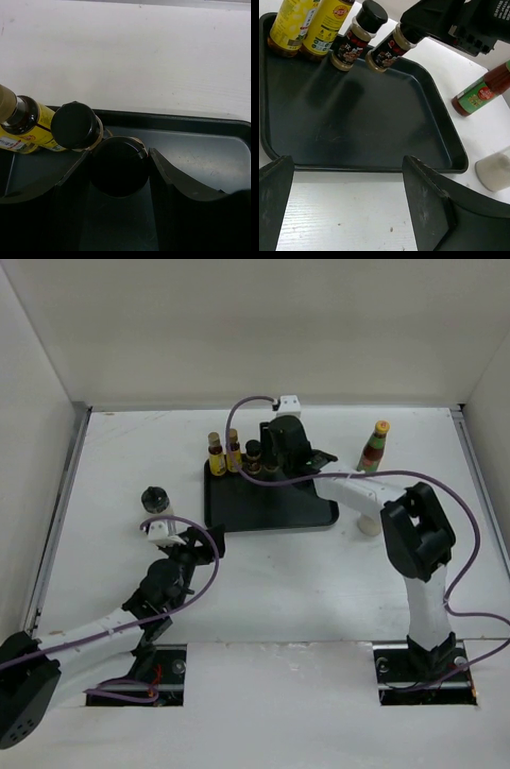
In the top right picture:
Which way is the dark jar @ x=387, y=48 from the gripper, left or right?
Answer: From what I can see, right.
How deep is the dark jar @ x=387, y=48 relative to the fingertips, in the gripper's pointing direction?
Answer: 0.240 m forward.
